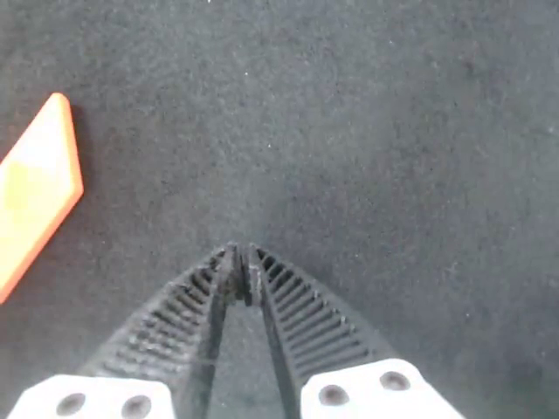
(1) Looking at this photo, what's the depth of the orange parallelogram at (35, 201)?
Options: 0.038 m | 0.072 m | 0.135 m
Solution: 0.135 m
(2) Estimate how far the orange parallelogram at (35, 201) lies from the surface at (85, 63) in the physical scene.
Options: 0.052 m | 0.247 m | 0.147 m | 0.087 m
Solution: 0.052 m
(3) Tell me the distance from the camera to the surface at (257, 106).
Options: 0.573 m | 0.287 m | 0.143 m | 0.072 m
Solution: 0.143 m
(4) What depth would a depth sensor at the camera report for the surface at (39, 121)?
Options: 0.137 m | 0.089 m
Solution: 0.137 m
(5) Is the surface at (85, 63) less than 0.07 m away from where the picture was taken?
Options: No | Yes
Solution: No
